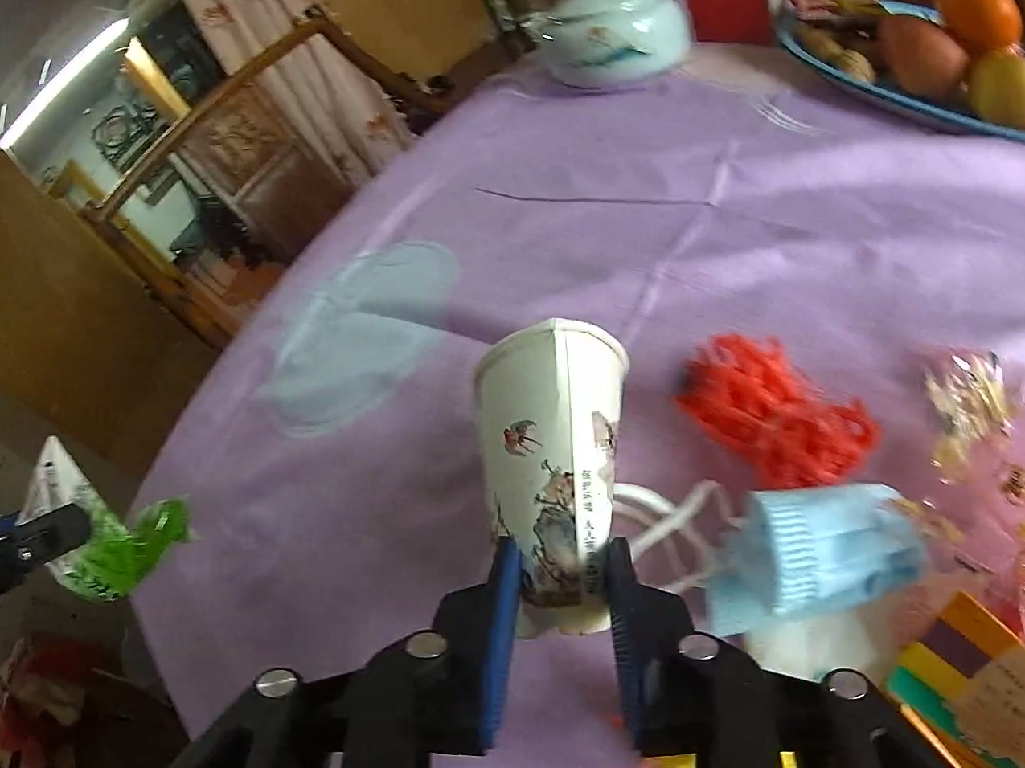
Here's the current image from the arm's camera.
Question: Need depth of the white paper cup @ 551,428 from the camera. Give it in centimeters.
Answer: 12.7 cm

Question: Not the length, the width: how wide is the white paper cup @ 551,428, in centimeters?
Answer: 3.6 cm

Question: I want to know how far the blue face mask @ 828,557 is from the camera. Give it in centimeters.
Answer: 12.8 cm

